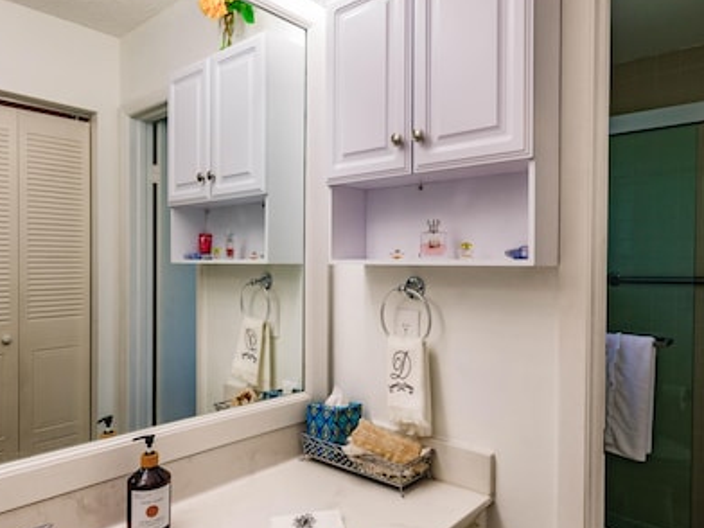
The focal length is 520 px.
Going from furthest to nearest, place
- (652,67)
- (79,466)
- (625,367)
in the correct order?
(652,67) > (625,367) > (79,466)

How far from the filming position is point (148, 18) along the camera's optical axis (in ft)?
3.98

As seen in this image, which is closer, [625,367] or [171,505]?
[171,505]

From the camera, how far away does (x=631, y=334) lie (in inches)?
86.6

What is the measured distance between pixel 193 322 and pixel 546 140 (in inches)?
37.9

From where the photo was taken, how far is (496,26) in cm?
107

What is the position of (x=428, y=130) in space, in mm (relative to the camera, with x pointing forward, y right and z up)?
(1172, 174, 299)

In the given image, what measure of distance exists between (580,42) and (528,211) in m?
0.38

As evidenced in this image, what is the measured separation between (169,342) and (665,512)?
210 centimetres

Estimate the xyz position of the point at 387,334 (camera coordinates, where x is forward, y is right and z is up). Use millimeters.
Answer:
(1465, 102, -201)

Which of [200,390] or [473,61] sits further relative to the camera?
[200,390]

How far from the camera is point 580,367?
111 cm

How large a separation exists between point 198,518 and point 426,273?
0.78 meters

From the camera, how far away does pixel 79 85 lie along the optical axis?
3.65ft

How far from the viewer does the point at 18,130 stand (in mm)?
1033

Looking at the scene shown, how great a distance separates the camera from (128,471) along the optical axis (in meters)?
1.13

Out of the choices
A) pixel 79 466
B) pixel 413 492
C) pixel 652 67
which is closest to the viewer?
pixel 79 466

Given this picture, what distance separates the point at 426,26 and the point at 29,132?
2.79 ft

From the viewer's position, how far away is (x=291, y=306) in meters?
1.57

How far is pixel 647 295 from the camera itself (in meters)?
2.28

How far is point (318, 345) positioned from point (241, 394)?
27 centimetres

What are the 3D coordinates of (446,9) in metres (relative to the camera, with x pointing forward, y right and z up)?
(1.15, 0.21, 0.56)

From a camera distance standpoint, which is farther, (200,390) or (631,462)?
(631,462)
